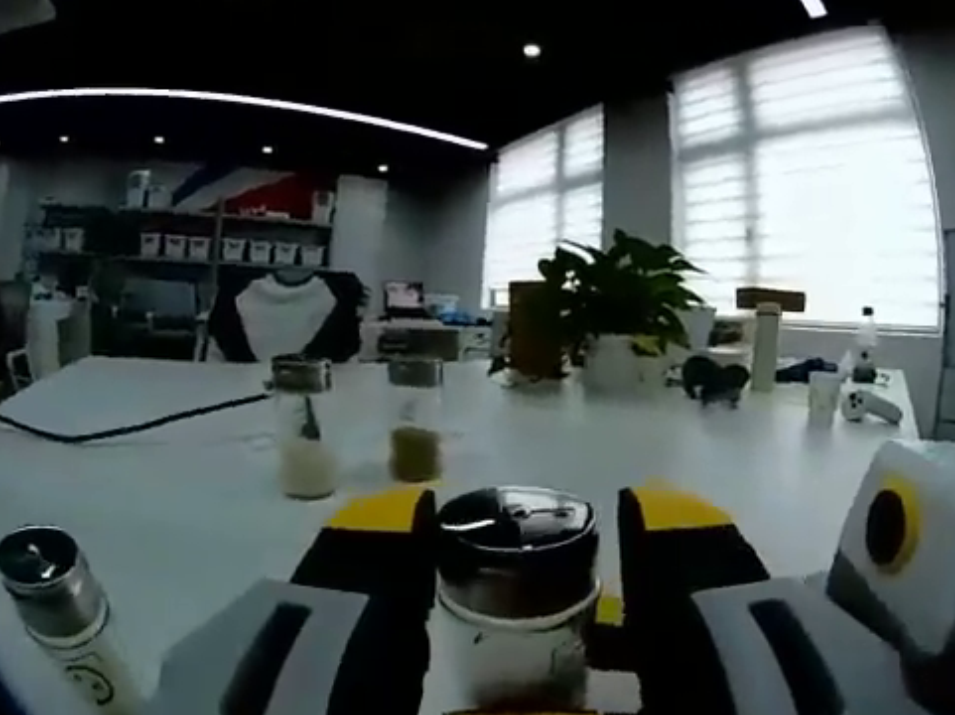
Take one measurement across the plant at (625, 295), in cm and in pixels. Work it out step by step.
Real size ~ 30.0 cm
Endpoints: (559, 311), (684, 281)
Size in the image = sqrt((684 - 559)**2 + (311 - 281)**2) = 129 px
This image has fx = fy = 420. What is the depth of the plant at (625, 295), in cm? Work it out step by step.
Depth = focal length * real size / size in the image = 420 * 30.0 / 129 = 97.7 cm
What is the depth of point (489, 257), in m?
4.468
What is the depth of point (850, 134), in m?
1.668
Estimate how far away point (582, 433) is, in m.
0.582
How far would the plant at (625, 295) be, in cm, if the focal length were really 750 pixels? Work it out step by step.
Depth = focal length * real size / size in the image = 750 * 30.0 / 129 = 174.4 cm
